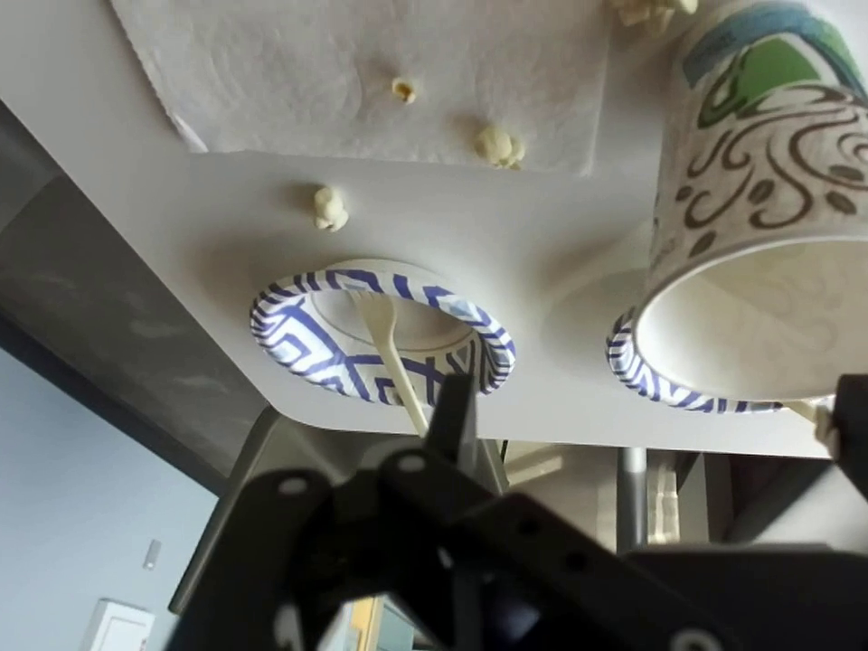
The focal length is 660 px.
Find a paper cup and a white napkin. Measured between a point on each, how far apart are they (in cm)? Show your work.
Paper cup: at (809, 287), depth ≈ 22.9 cm
White napkin: at (271, 73), depth ≈ 26.0 cm
Gap across the image ≈ 21.6 cm
Depth gap = 26.0 - 22.9 = 3.1 cm
Total distance = √(gap across the image² + depth gap²) = √(21.6² + 3.1²) = 21.8 cm
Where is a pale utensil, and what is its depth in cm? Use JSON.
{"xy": [380, 322], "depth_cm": 39.4}
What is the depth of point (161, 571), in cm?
260.6
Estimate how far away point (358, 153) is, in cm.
29.3
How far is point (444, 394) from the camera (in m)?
0.143
